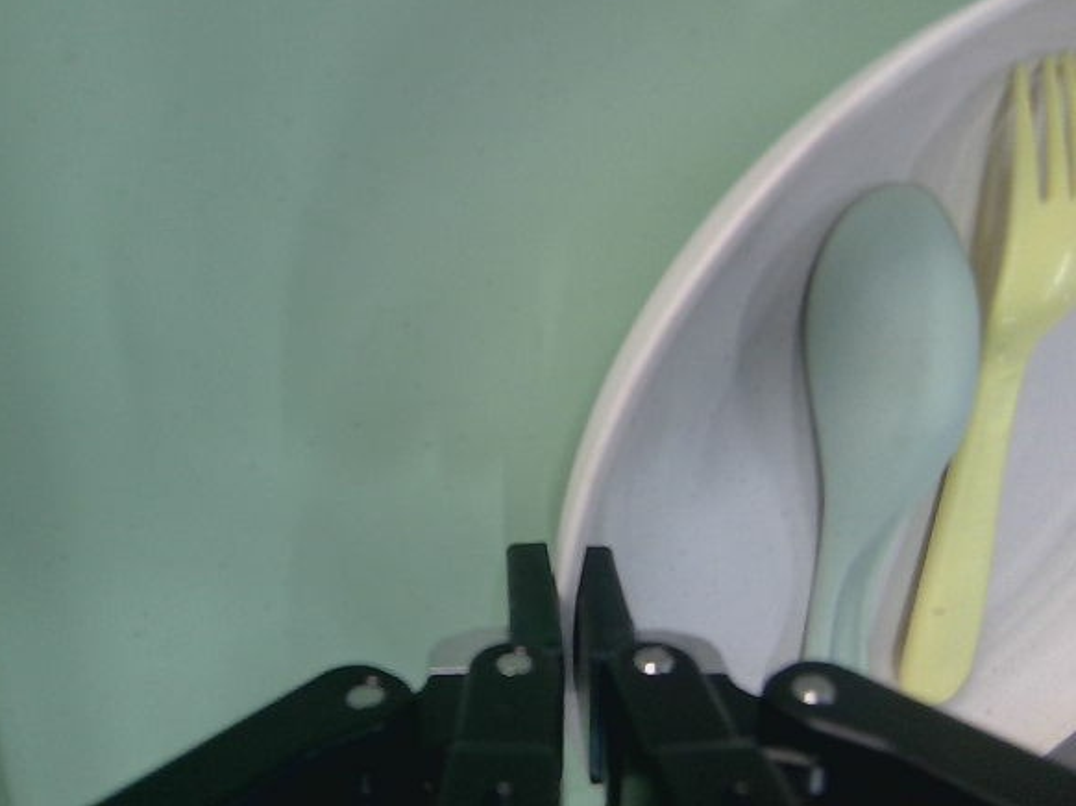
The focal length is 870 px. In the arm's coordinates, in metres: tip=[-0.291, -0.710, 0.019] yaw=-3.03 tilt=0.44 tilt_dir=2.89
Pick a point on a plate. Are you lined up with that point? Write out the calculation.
Plate: at (696, 463)
Where the gripper would land: (562, 600)
Error right in the image: about 0.036 m
Error up in the image: about 0.016 m
Image right, in the arm's axes = (cos(yaw), sin(yaw)) = (cos(-3.03), sin(-3.03)) = (-0.994, -0.111)
Image up, in the arm's axes = (-sin(yaw), cos(yaw)) = (0.111, -0.994)
Move = error right * image right + error up * image up = 0.036 * (-0.994, -0.111) + 0.016 * (0.111, -0.994) = (-0.034, -0.020) m
Goal = tip + move = (-0.291, -0.710) + (-0.034, -0.020) = (-0.325, -0.730) m
Distance to move = sqrt((-0.034)^2 + (-0.020)^2) = 0.039 m
Lined up (within 0.02 m)? 0.039 >= 0.02, so no
